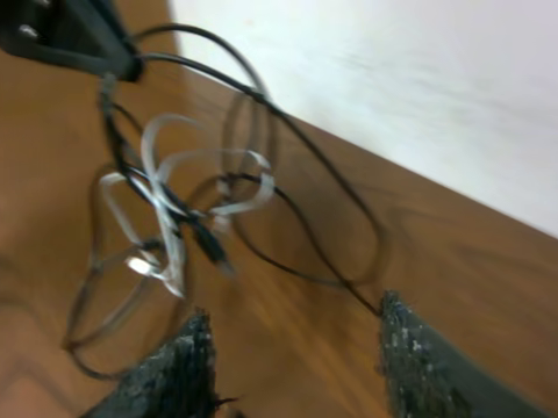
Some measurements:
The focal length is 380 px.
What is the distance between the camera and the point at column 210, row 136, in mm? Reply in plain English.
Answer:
The point at column 210, row 136 has a depth from the camera of 741 millimeters.
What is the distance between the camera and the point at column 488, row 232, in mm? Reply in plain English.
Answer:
The point at column 488, row 232 has a depth from the camera of 484 millimeters.
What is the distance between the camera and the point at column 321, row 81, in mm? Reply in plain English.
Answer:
The point at column 321, row 81 has a depth from the camera of 679 millimeters.
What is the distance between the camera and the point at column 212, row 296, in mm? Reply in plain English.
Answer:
The point at column 212, row 296 has a depth from the camera of 435 millimeters.
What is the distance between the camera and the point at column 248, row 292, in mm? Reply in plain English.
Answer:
The point at column 248, row 292 has a depth from the camera of 437 millimeters.
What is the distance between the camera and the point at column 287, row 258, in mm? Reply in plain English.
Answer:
The point at column 287, row 258 has a depth from the camera of 474 millimeters.
